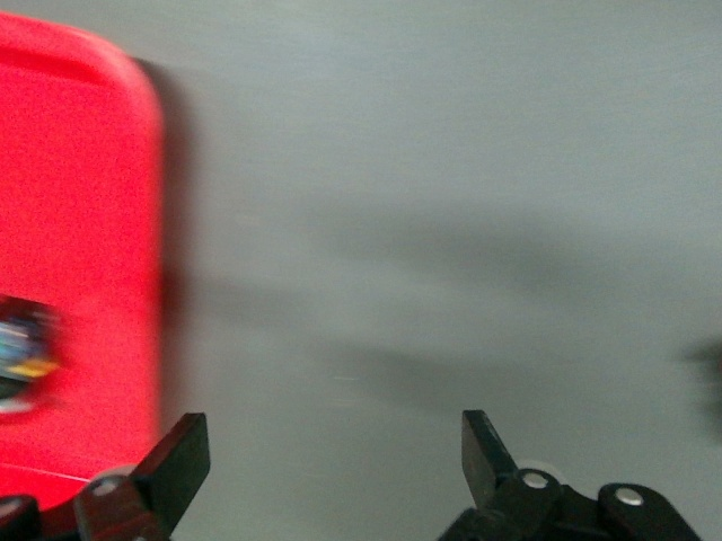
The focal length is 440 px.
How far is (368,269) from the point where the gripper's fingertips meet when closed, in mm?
113

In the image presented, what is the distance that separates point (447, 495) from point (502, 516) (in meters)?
0.252

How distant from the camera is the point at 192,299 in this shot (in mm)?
271

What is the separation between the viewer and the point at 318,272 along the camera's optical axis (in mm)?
259

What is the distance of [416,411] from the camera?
0.947 feet

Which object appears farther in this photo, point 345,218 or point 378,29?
point 345,218

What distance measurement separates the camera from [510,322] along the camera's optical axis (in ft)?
0.857

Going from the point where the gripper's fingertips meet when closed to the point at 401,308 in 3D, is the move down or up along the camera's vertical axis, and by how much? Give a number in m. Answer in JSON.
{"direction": "up", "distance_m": 0.042}

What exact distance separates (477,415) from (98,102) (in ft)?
0.799

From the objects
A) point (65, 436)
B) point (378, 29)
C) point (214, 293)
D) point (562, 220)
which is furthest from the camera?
point (65, 436)

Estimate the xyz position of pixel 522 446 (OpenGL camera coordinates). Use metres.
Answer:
(0.106, -0.115, -0.292)

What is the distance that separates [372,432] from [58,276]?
22.6 cm

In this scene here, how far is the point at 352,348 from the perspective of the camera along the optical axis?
27.5 centimetres

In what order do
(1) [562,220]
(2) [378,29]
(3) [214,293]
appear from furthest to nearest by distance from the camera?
1. (3) [214,293]
2. (1) [562,220]
3. (2) [378,29]

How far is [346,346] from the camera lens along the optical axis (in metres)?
0.275

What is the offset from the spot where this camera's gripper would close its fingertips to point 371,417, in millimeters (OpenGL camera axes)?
(15, -33, -129)

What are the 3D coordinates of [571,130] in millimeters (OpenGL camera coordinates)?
(106, 74, -222)

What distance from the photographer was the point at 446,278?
0.255 metres

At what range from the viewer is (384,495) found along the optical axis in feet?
1.038

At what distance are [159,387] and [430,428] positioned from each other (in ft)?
0.609

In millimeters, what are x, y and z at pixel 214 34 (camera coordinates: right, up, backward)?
(-75, 121, -218)

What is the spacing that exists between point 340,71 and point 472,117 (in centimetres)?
7.1

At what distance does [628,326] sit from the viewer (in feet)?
0.841

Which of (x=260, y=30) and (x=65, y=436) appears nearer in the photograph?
(x=260, y=30)

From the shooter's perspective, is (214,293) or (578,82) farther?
(214,293)

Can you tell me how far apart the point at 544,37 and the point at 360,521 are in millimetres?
335

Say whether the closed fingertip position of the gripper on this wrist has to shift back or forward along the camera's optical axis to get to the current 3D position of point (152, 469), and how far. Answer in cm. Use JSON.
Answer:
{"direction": "back", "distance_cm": 4.9}
